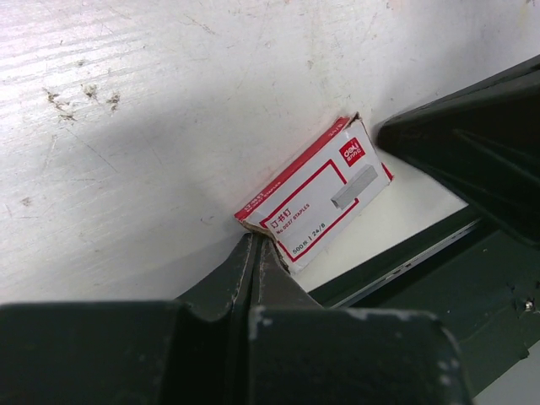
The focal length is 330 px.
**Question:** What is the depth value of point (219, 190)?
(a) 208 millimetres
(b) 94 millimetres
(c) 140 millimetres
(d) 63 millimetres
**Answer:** (c)

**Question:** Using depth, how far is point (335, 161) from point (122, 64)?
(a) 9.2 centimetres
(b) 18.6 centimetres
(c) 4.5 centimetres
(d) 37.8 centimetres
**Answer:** (a)

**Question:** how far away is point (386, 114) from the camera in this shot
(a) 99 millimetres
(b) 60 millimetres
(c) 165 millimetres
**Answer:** (c)

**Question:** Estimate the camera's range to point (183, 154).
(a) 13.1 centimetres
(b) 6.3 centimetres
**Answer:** (a)

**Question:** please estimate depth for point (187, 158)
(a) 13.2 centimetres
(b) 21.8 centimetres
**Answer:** (a)

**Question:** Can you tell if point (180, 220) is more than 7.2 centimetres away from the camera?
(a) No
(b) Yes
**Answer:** (b)

